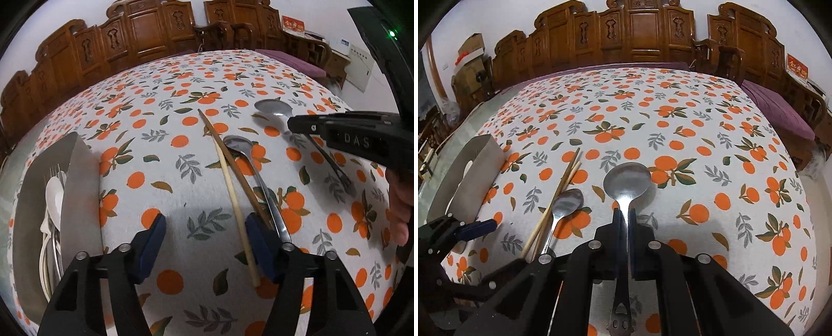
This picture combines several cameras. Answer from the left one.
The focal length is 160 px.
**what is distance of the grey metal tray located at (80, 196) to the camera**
About 0.109 m

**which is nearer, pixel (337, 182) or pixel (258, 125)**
Pixel (337, 182)

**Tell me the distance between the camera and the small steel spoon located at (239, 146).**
About 0.166 m

